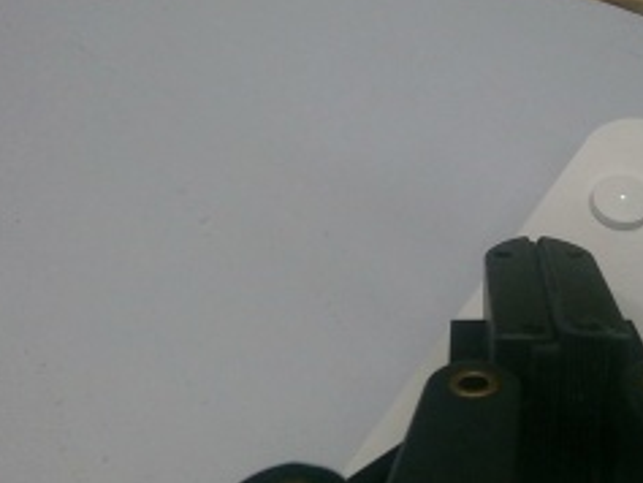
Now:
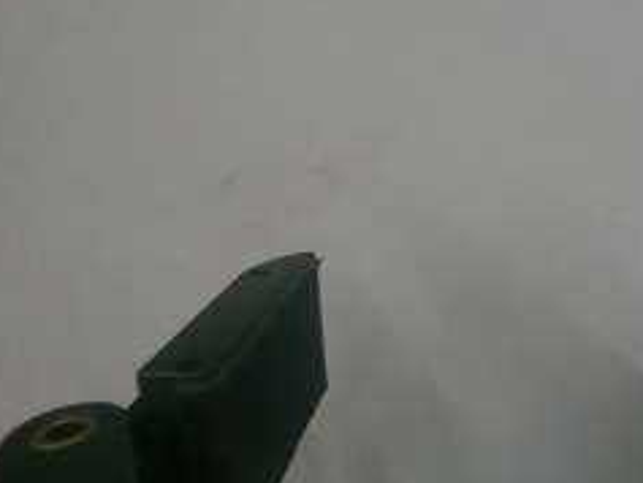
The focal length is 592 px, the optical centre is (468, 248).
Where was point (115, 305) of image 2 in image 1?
out of view
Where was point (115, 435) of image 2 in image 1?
on the gripper
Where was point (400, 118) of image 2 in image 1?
out of view
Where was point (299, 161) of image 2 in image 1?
out of view
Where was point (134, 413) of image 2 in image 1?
on the gripper
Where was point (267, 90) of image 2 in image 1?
out of view
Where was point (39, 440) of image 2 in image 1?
on the gripper
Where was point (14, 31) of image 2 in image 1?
out of view
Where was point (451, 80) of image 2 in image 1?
out of view
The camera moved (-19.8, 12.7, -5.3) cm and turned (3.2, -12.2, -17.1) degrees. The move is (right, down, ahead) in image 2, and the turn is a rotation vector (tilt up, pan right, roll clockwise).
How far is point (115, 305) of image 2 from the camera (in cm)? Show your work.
Same point in image 1: out of view, so can't triangulate
Depth by eye ≈ 12.5 cm
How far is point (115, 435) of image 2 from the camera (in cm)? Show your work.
Same point in image 1: it moves with the camera, so can't triangulate
Depth by eye ≈ 5.7 cm
